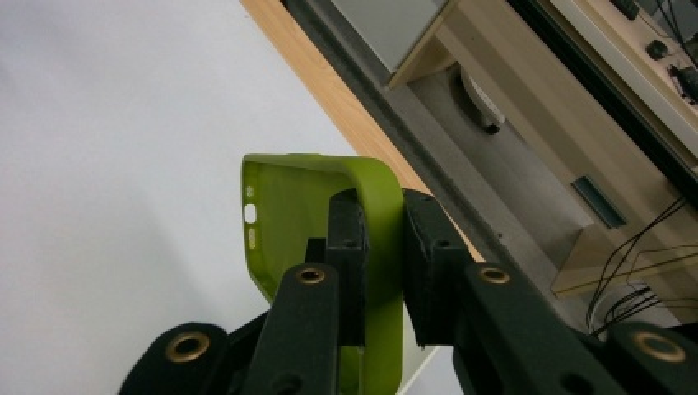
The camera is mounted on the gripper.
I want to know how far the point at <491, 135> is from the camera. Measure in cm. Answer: 190.0
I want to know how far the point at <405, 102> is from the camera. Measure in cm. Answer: 169.3
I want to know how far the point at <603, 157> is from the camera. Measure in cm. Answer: 120.2
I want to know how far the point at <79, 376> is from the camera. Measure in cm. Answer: 25.5
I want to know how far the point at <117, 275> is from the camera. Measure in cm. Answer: 29.5
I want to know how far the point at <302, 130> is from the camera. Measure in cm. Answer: 46.4
